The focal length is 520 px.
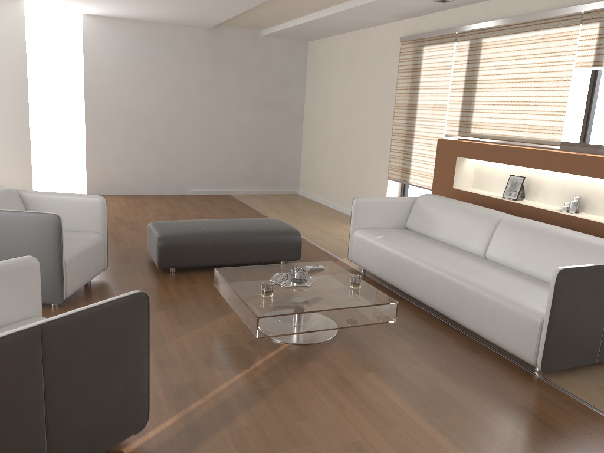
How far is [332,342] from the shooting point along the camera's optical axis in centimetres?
324

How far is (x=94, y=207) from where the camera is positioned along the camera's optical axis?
4.00m

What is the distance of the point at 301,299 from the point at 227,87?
19.0ft

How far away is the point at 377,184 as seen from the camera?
6.74 meters

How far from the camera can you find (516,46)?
15.0 ft

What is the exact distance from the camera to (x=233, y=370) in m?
2.83

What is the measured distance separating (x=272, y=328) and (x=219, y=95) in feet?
19.4

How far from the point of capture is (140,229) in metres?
5.80

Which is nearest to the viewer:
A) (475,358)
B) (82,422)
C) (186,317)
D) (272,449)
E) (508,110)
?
(82,422)

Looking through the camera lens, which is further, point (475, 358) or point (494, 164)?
point (494, 164)

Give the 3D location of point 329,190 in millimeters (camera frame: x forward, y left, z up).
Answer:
(7993, -419, 545)

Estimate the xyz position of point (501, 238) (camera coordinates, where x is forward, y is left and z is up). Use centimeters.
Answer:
(391, -149, -9)

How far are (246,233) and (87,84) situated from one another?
4321 millimetres

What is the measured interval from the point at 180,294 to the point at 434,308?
1860 mm

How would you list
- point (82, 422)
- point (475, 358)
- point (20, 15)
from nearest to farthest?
point (82, 422) < point (475, 358) < point (20, 15)

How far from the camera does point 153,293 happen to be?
389 centimetres

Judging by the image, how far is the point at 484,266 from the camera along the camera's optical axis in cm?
377

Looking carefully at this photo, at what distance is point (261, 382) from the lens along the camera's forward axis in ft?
8.91

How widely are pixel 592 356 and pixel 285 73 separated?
21.8 ft

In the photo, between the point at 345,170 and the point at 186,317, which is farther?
the point at 345,170

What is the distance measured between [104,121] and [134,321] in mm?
6229

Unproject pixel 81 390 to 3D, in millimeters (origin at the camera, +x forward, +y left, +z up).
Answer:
(1865, 786, -586)
